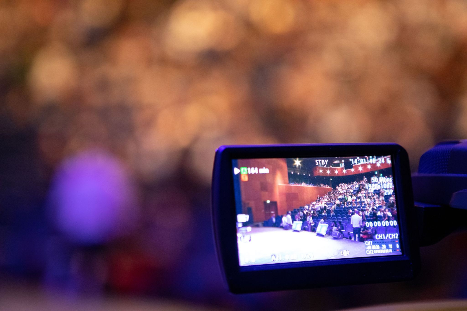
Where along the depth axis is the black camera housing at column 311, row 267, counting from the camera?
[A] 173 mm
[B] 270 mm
B
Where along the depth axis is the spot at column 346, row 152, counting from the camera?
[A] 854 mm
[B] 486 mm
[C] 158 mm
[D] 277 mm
D
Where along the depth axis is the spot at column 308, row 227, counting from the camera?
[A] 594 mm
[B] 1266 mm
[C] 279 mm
C
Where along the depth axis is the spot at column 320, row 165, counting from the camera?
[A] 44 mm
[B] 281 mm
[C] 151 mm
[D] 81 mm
B
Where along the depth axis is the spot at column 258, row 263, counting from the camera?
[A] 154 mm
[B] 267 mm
B
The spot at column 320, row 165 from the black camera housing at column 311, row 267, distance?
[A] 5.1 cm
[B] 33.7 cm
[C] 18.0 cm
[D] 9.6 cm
A
